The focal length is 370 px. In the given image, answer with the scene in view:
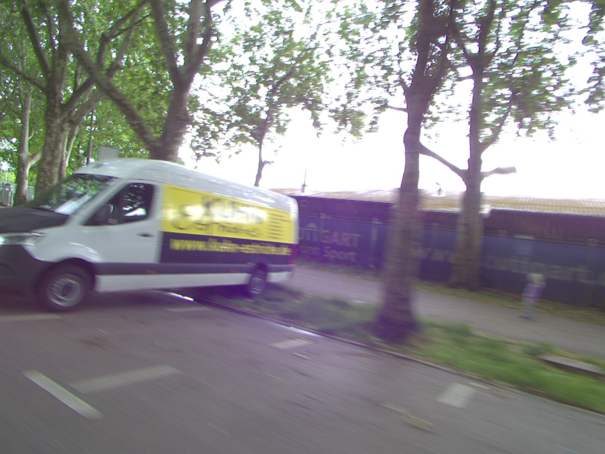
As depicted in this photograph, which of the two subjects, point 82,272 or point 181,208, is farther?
point 181,208

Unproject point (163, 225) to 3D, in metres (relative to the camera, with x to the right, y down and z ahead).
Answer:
(-2.50, -0.02, 6.86)

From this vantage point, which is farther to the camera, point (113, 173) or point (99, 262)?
point (113, 173)

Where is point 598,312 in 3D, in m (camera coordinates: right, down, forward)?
(9.19, 2.54, 11.08)

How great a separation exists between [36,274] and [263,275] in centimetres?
487

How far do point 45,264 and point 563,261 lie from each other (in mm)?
13830

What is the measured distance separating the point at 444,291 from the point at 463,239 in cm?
184

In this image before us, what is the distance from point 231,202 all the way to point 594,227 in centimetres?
1590

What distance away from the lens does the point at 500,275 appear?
510 inches

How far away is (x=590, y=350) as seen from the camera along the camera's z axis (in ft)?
22.7

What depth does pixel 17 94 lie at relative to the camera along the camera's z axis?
34.9 m

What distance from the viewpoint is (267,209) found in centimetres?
934

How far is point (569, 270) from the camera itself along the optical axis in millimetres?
11863

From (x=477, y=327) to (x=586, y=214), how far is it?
11724 mm

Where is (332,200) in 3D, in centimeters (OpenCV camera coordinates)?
(185, -152, 2234)

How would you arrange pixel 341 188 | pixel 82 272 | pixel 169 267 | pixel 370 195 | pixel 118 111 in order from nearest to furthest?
pixel 82 272 → pixel 169 267 → pixel 118 111 → pixel 370 195 → pixel 341 188

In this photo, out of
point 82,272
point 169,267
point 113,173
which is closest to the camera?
point 82,272

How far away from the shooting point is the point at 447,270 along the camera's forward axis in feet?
46.1

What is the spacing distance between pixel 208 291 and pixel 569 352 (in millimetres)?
7716

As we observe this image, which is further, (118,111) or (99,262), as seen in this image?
(118,111)

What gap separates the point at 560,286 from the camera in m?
12.0

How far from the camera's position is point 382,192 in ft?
77.9

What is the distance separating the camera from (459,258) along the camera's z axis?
41.6 ft
